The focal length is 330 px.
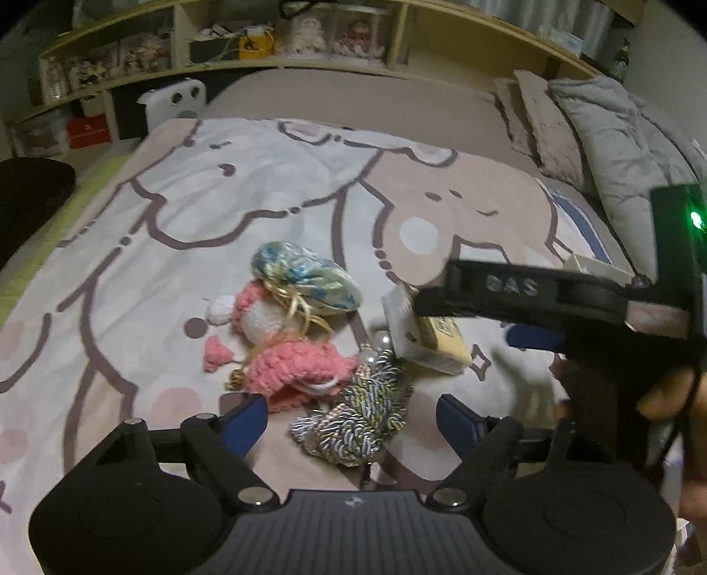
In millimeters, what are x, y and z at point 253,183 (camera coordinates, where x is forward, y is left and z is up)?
(367, 122, 173)

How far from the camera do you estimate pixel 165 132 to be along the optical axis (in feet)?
1.352

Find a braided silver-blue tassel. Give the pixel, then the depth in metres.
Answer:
(358,415), 0.189 metres

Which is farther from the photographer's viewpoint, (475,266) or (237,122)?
(237,122)

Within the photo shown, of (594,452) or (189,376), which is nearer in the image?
(594,452)

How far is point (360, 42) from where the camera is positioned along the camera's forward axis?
750 mm

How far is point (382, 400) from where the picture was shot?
20.0 centimetres

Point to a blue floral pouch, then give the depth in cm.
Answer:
[305,279], 20.3 cm

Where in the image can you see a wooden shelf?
(180, 37)

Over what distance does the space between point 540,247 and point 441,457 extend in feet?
1.079

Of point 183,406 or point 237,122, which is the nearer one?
point 183,406

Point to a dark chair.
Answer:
(30, 194)

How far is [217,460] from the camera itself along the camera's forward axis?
0.073 meters

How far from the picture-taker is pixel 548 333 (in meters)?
0.215

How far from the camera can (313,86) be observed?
2.147 ft

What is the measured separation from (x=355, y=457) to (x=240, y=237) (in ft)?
0.767

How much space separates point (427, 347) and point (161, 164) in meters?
0.420

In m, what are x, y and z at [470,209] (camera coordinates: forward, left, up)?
(0.408, -0.159, 0.154)

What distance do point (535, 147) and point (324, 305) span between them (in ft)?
2.492

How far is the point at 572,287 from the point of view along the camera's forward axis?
109mm

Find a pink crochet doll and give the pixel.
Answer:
(282,353)

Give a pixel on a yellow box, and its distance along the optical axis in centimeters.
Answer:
(437, 350), 21.9 centimeters

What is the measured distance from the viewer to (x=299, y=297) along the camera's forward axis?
206 mm
